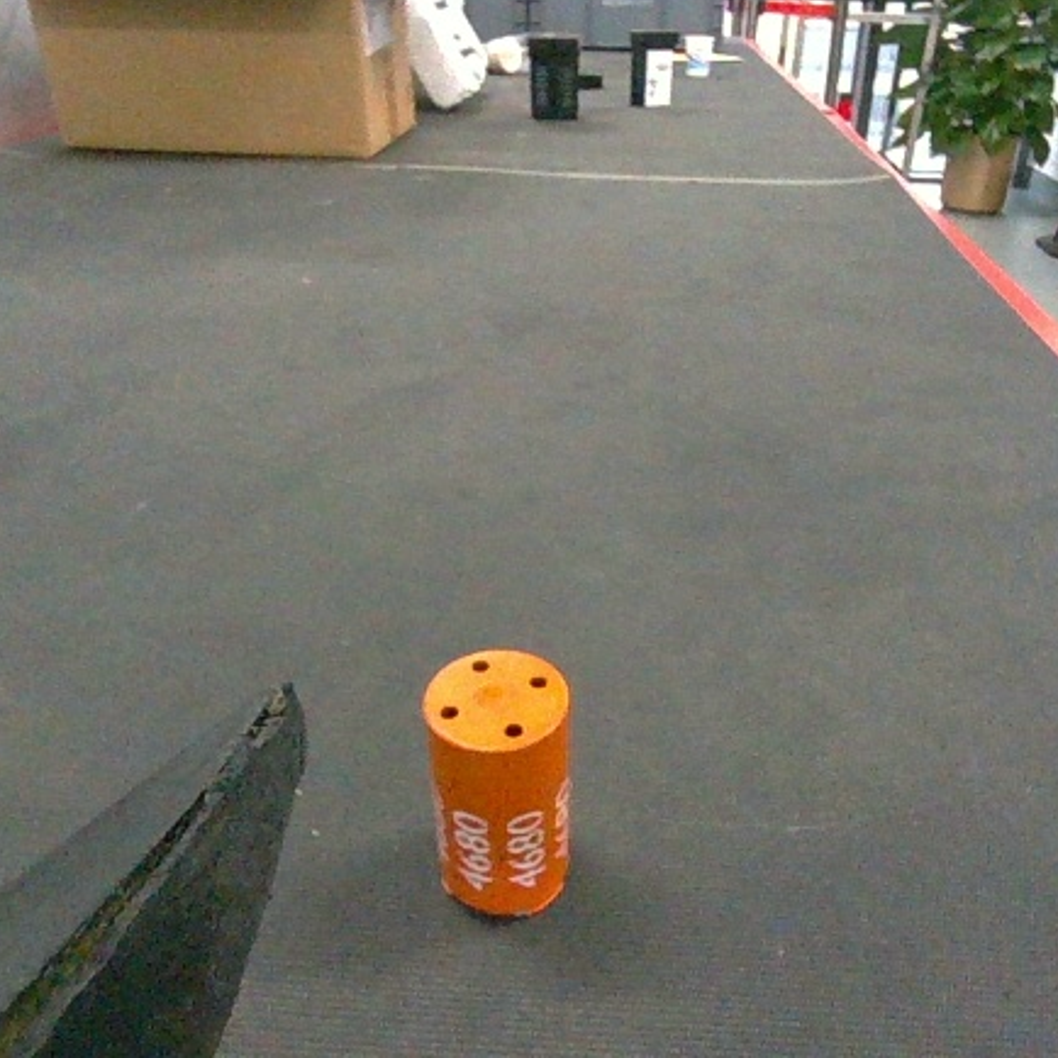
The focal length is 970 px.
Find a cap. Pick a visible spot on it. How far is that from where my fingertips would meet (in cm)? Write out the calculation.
Where the fingertips would meet: at (669, 711), depth ≈ 10.1 cm
Cap: at (498, 783), depth ≈ 29.0 cm
Ahead = object depth - fingertip depth = 29.0 - 10.1 = 18.9 cm
Right of the fingertips ≈ -3.5 cm
Down from the fingertips ≈ 6.4 cm
Distance = sqrt(ahead^2 + right^2 + down^2) = sqrt(18.9^2 + (-3.5)^2 + 6.4^2) = 20.3 cm
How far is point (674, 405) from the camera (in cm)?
69.3
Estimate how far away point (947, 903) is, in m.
0.334
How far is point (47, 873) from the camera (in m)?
0.069
